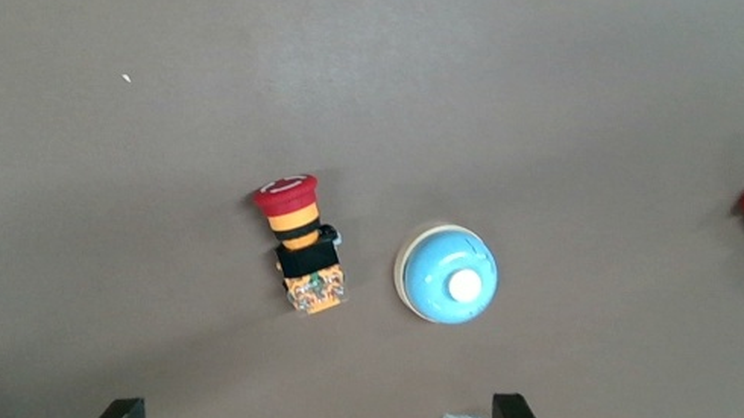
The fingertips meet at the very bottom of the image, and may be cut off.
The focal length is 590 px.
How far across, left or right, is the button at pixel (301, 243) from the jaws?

21 millimetres left

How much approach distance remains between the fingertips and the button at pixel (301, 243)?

around 179 millimetres

